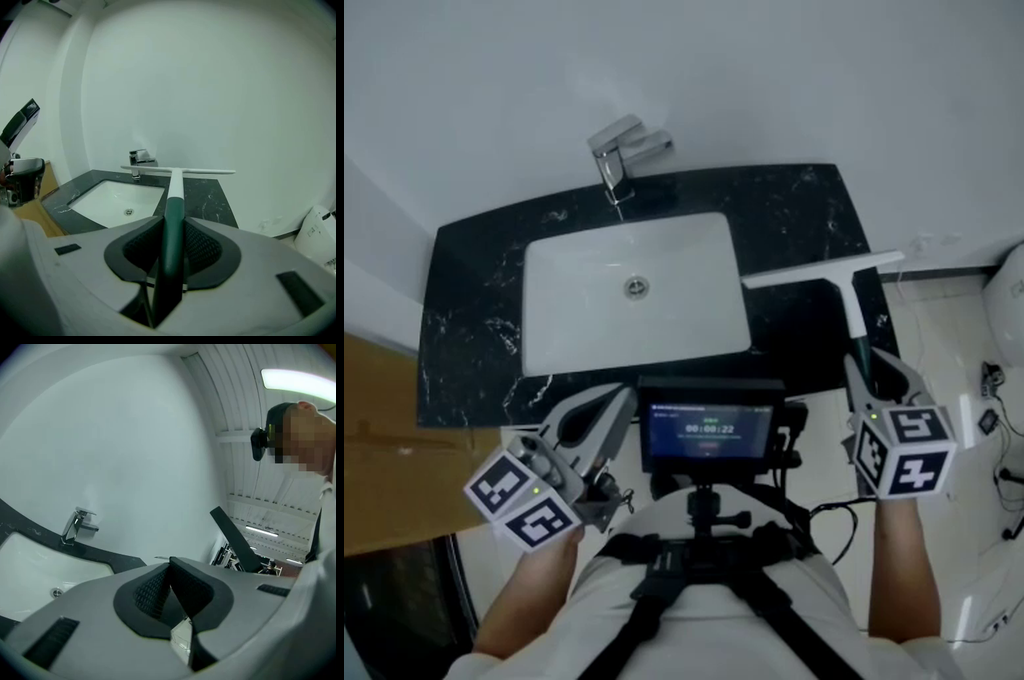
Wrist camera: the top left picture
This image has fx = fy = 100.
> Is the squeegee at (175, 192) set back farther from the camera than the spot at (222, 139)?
No
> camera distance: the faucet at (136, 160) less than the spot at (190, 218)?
No
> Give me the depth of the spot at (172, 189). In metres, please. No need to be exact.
0.13 metres
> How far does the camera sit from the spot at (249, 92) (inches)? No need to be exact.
14 inches
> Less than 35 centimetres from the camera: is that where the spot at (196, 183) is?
No
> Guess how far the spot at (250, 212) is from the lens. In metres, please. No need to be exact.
0.57 metres
